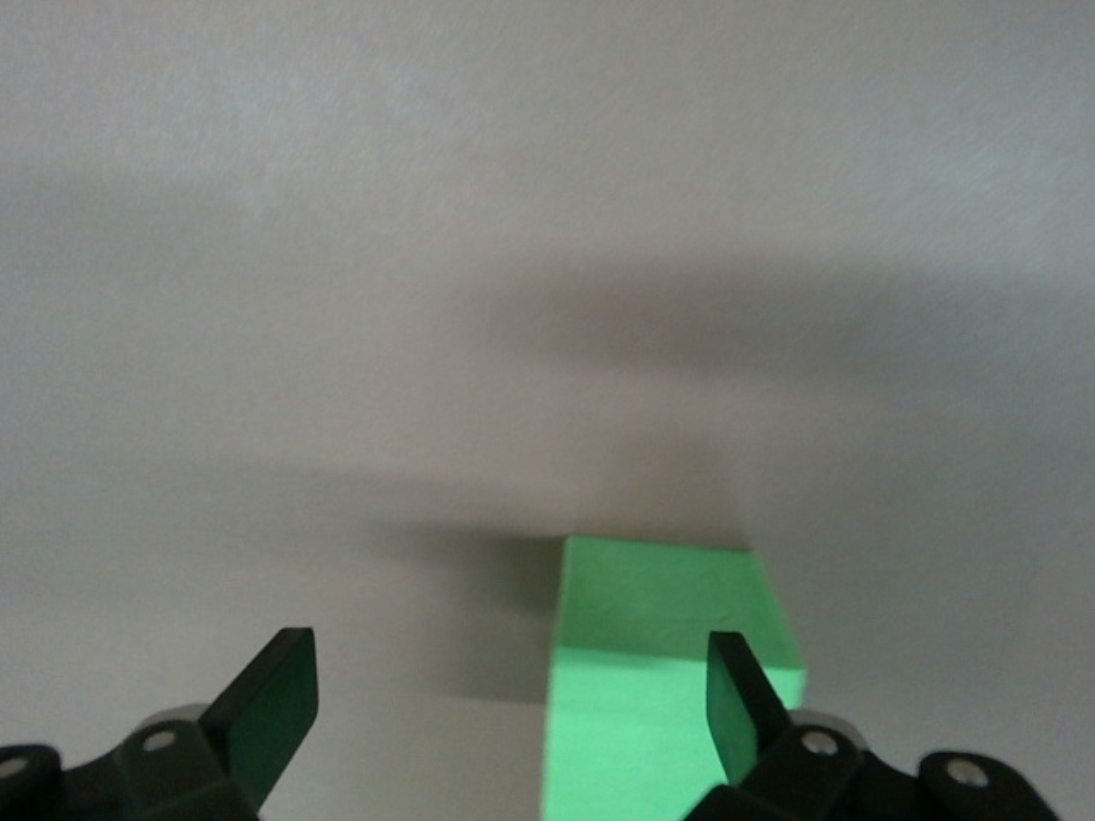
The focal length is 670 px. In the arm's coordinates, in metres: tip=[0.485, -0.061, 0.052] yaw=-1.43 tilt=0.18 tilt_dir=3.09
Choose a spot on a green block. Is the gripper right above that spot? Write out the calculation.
Green block: pixel (633, 756)
Spot straight below the gripper: (528, 555)
Error right in the picture ≈ 0.030 m
Error up in the picture ≈ -0.029 m
Picture right, in the arm's axes = (cos(yaw), sin(yaw)) = (cos(-1.43), sin(-1.43)) = (0.140, -0.990)
Picture up, in the arm's axes = (-sin(yaw), cos(yaw)) = (0.990, 0.140)
Move = error right * picture right + error up * picture up = 0.030 * (0.140, -0.990) + (-0.029) * (0.990, 0.140) = (-0.025, -0.034) m
Goal = tip + move = (0.485, -0.061) + (-0.025, -0.034) = (0.460, -0.095) m
Distance to move = sqrt((-0.025)^2 + (-0.034)^2) = 0.042 m
Lined up (within 0.02 m)? 0.042 >= 0.02, so no
